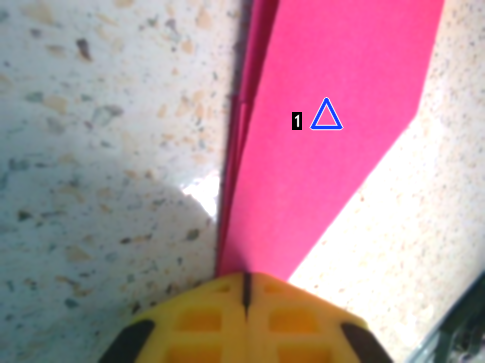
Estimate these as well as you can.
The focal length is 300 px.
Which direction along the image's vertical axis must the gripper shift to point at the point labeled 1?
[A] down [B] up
B
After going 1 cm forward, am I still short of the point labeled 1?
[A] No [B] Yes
B
